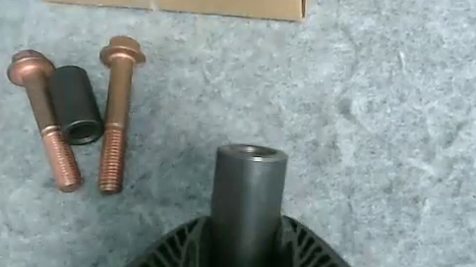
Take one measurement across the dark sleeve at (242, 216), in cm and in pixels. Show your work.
True span ≈ 1.8 cm
Edge pixels: (210, 213), (279, 221)
Span in pixels = √((279 − 210)² + (221 − 213)²) = 69 px
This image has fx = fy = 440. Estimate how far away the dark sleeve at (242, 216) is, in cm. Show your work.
Distance = focal length × true span / span in pixels = 440 × 1.8 / 69 = 11.5 cm
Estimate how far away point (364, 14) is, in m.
0.220
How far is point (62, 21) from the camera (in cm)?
23.9
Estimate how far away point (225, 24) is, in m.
0.226
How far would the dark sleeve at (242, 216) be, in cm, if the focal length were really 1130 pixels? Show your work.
Distance = focal length × true span / span in pixels = 1130 × 1.8 / 69 = 29.5 cm
